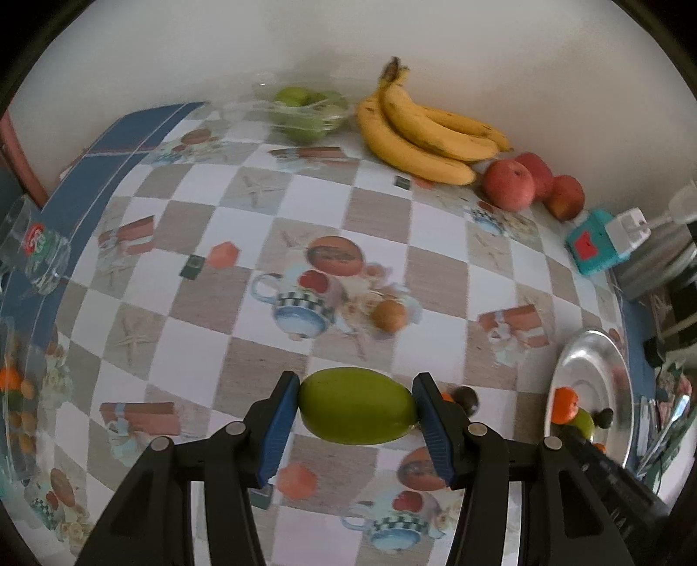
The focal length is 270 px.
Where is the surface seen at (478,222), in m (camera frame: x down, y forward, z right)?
(-0.098, 0.278, 0.146)

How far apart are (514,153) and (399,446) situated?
45.3 cm

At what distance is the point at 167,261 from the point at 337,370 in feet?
0.681

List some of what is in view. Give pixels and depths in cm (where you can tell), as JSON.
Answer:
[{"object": "glass", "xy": [37, 253]}, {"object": "green mango", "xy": [357, 406], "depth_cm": 10.1}]

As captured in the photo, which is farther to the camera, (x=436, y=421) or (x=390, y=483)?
(x=390, y=483)

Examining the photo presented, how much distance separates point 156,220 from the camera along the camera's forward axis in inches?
8.62

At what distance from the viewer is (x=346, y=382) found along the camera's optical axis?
4.19 inches

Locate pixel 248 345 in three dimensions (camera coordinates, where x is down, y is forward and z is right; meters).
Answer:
(0.030, 0.195, -0.081)

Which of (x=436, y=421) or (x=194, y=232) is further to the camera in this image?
(x=194, y=232)

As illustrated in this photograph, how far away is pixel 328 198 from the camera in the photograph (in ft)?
0.838

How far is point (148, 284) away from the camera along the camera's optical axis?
197mm

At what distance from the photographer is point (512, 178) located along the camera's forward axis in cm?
25.9

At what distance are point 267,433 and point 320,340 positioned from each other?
0.132 m

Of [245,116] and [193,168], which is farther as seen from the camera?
[245,116]

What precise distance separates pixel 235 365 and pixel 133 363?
10.0 centimetres

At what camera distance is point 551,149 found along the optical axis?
0.299 meters

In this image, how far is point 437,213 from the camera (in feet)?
0.884

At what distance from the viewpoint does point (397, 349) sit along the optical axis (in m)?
0.213
